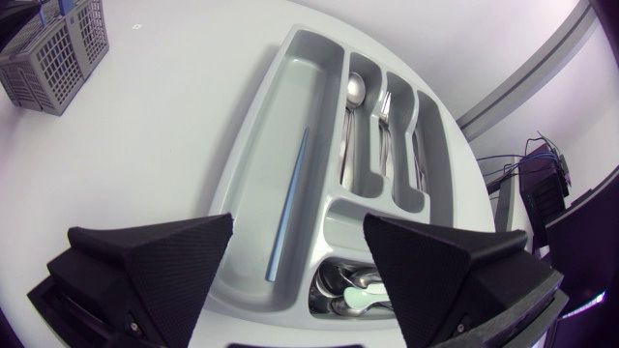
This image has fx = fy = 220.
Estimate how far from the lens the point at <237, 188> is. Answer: That's 200 millimetres.
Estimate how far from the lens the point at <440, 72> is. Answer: That's 575 millimetres.
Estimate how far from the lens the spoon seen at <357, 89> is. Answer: That's 308 millimetres.
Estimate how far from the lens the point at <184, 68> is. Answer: That's 248 millimetres.
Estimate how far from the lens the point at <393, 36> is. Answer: That's 510 millimetres.
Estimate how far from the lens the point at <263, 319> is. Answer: That's 134 millimetres.
